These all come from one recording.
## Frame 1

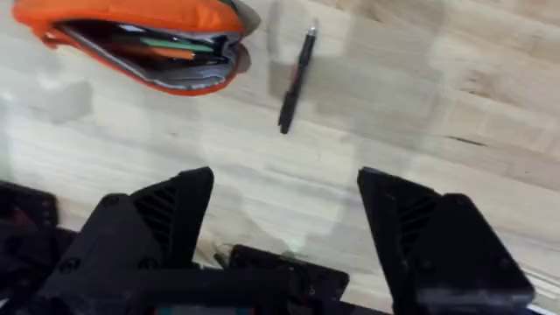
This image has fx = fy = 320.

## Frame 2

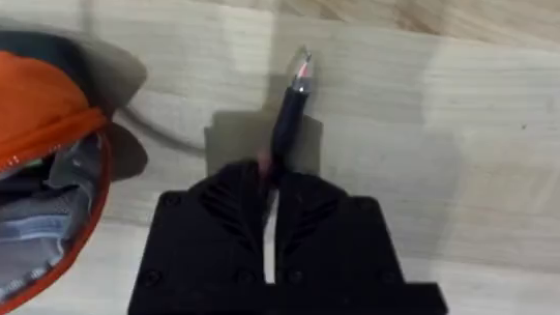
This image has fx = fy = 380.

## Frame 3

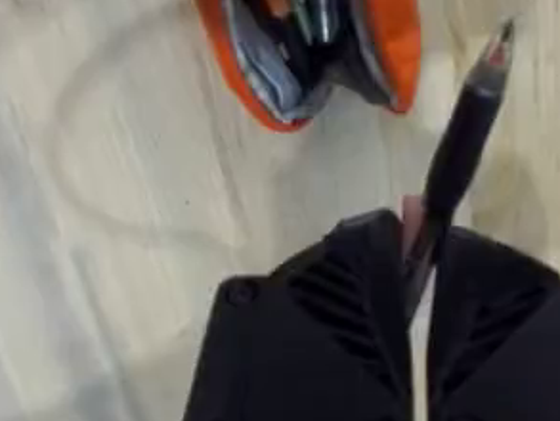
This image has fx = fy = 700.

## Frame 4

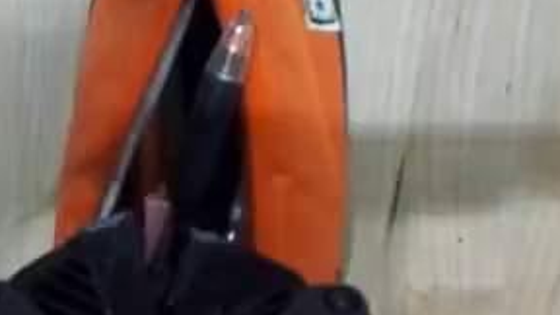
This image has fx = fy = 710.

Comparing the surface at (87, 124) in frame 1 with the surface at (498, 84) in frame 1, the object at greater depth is the surface at (87, 124) in frame 1.
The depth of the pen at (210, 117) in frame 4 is 0.194 m.
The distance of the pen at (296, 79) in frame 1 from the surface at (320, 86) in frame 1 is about 0.030 m.
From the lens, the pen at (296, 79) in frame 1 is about 0.386 m away.
